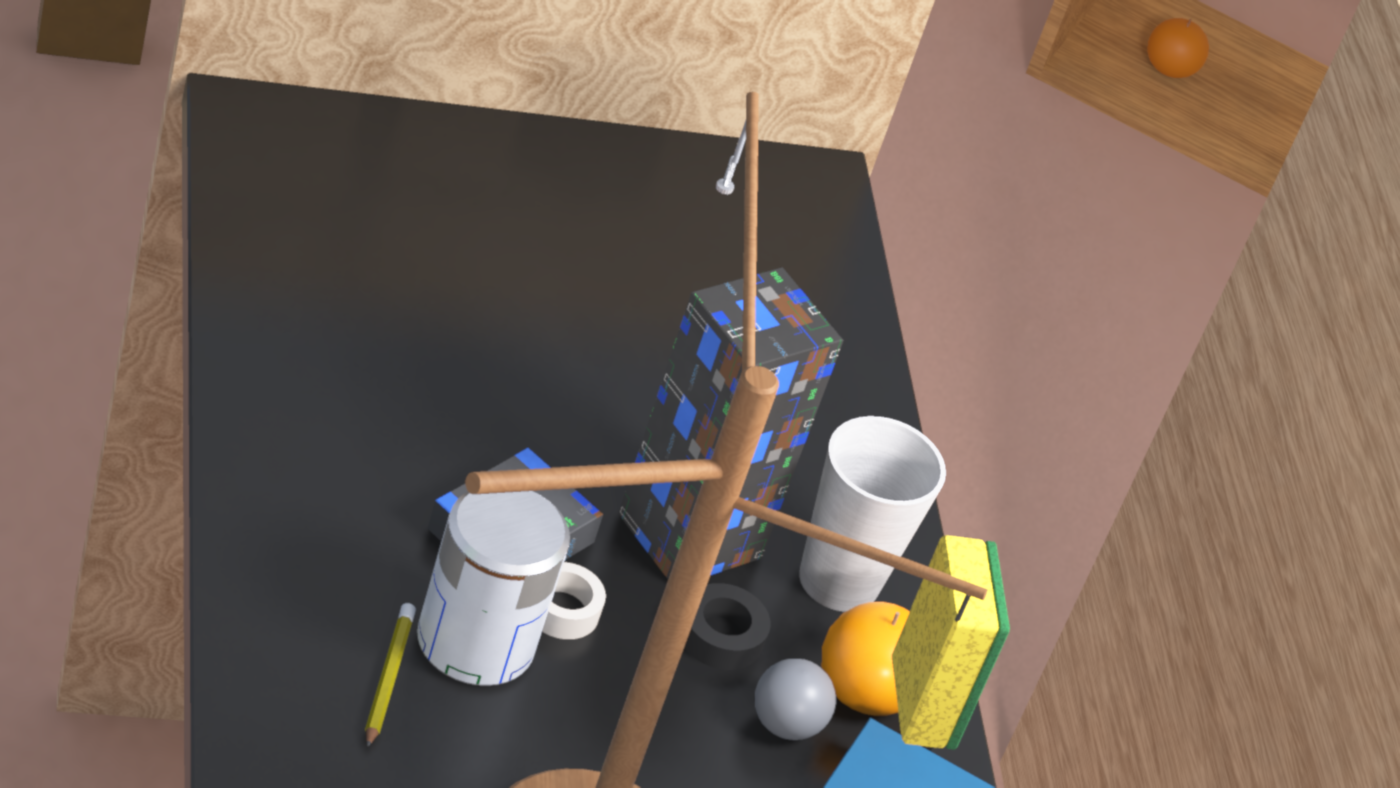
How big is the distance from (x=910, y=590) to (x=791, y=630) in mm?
97

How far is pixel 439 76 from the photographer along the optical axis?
2.523 metres

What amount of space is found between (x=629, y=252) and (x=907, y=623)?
621 millimetres

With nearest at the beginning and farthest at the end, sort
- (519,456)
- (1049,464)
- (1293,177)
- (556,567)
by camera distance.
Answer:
(556,567)
(519,456)
(1293,177)
(1049,464)

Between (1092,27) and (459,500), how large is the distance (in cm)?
205.3

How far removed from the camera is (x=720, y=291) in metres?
2.159

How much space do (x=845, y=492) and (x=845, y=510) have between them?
0.015 metres

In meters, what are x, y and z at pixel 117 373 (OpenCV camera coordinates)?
(-0.448, -0.016, 2.704)

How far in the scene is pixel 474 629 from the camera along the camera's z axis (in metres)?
2.116

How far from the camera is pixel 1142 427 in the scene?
3.572 m

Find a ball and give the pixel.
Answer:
(795,699)

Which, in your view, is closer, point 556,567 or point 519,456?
point 556,567

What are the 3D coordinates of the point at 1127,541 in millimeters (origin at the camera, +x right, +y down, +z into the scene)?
(358, 123, 2941)

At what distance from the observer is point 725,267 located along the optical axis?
248.8 cm

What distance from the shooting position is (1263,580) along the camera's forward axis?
266.1 centimetres

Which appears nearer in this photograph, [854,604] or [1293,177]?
[854,604]

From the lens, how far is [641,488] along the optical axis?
225.7 cm

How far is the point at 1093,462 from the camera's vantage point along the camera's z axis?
11.535 ft
